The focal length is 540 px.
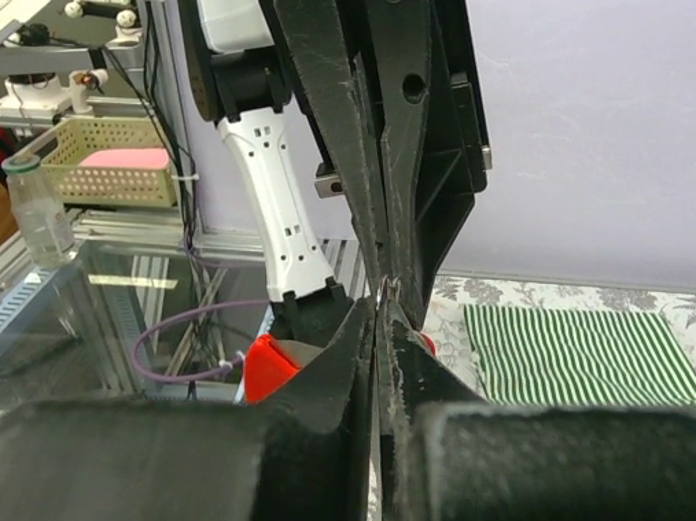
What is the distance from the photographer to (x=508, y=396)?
0.63 m

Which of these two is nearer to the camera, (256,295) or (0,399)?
(0,399)

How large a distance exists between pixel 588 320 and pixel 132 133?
3.093 ft

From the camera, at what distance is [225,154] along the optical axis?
836 millimetres

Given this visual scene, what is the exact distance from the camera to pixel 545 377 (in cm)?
65.2

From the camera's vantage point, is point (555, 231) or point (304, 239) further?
point (555, 231)

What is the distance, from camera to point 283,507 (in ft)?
0.12

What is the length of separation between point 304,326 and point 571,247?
514 mm

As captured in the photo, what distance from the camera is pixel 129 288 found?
2.669 feet

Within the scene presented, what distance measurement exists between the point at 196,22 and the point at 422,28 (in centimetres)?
37.9

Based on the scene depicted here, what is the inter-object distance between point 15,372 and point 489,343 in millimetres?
592

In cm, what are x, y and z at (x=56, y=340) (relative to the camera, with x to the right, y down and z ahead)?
(-37.9, 10.4, 72.4)

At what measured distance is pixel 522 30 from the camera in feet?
2.21

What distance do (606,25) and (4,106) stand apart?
4.212 ft

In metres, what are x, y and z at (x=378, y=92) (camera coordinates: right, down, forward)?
(0.010, -0.057, 0.181)

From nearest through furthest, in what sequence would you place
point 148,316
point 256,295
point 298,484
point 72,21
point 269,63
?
1. point 298,484
2. point 269,63
3. point 148,316
4. point 256,295
5. point 72,21

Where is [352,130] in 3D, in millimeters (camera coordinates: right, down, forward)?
(2, -44, 181)

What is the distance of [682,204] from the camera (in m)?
0.78

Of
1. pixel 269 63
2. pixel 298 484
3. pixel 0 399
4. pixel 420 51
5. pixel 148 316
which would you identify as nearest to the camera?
pixel 298 484

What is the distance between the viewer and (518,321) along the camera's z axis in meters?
0.74

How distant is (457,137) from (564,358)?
555mm

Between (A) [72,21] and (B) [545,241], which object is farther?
(A) [72,21]

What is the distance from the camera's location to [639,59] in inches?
26.43
